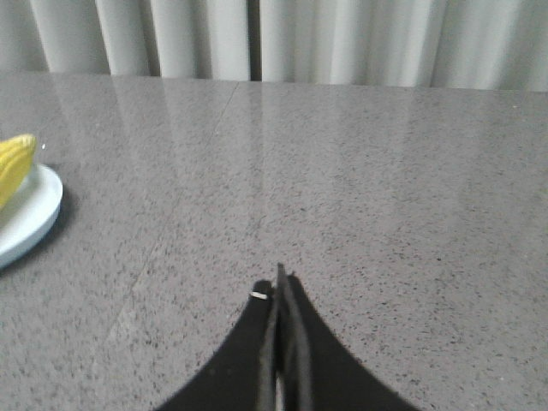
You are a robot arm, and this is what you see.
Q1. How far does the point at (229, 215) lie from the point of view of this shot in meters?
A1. 0.395 metres

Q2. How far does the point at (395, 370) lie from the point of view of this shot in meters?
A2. 0.264 metres

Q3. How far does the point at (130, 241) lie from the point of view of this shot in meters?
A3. 0.363 metres

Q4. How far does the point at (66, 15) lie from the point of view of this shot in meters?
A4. 0.699 metres

